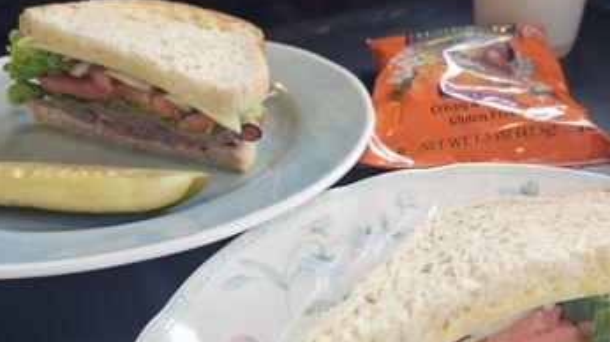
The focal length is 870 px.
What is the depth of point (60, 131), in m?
0.453
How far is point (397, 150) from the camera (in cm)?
39.9
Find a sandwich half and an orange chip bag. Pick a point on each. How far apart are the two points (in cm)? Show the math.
Sandwich half: at (143, 76), depth ≈ 44.1 cm
Orange chip bag: at (476, 101), depth ≈ 42.0 cm
Difference across the image ≈ 16.7 cm
Depth difference = 44.1 - 42.0 = 2.1 cm
Total distance = √(difference across the image² + depth difference²) = √(16.7² + 2.1²) = 16.8 cm
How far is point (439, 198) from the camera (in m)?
0.351
